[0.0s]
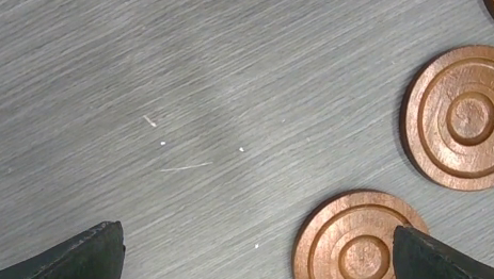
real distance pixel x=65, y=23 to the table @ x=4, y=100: 6.6 cm.
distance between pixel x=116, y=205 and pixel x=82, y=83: 8.8 cm.
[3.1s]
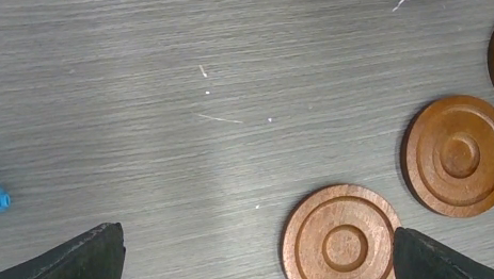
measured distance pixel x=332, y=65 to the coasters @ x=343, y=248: 15.7 cm.
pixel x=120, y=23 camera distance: 37.4 cm.
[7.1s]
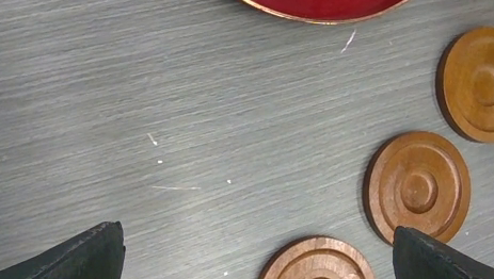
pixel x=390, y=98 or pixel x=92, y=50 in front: Pixel x=92, y=50.
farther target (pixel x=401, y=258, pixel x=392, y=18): Pixel x=392, y=18.
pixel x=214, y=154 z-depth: 36.4 cm.
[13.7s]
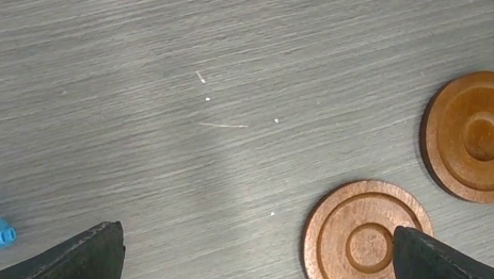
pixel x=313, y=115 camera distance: 36.9 cm.
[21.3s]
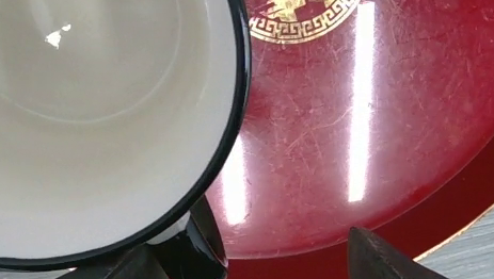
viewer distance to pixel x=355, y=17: 19.8 cm.
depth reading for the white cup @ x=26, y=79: 15.0 cm.
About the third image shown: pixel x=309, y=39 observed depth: 39.3 cm.
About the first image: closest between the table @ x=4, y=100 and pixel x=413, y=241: Pixel x=413, y=241.
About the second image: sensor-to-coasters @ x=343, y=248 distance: 38.4 cm.
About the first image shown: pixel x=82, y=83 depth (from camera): 32.2 cm.
